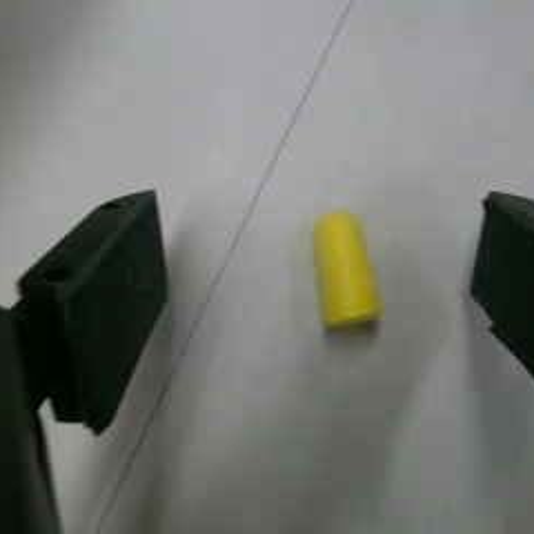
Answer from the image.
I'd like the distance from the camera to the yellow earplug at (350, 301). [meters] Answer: Approximately 0.10 meters.
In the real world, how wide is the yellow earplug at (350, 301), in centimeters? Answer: Approximately 1 centimeter.
